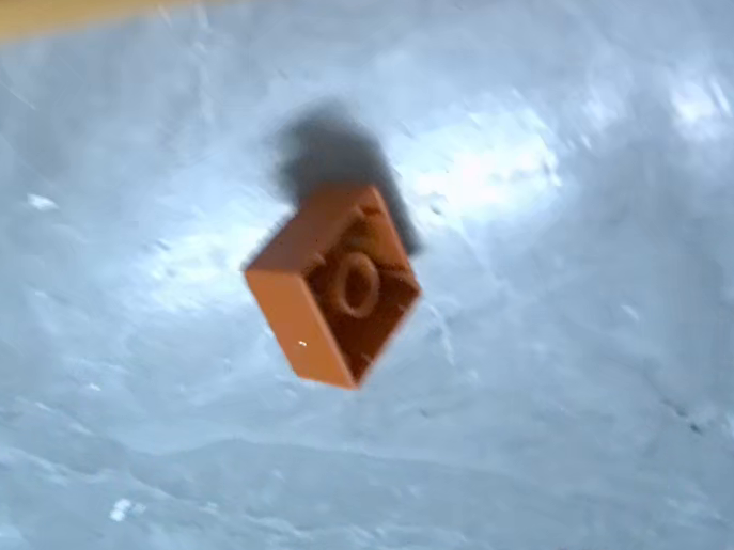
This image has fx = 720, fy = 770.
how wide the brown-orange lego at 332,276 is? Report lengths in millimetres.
~38 mm.
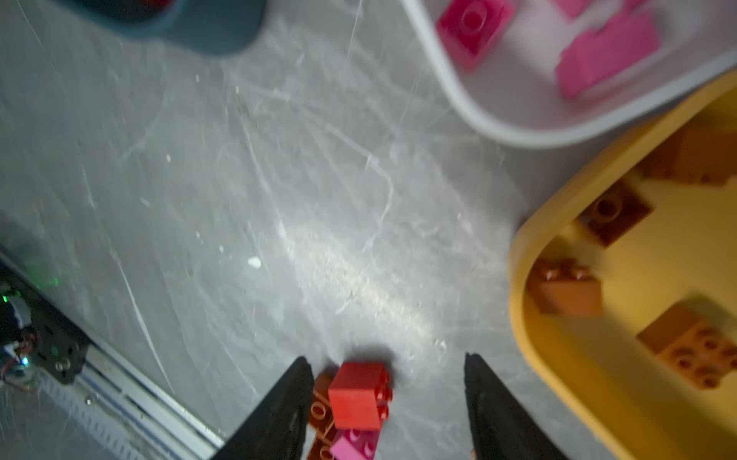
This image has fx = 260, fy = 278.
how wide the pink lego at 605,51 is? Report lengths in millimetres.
~25 mm.
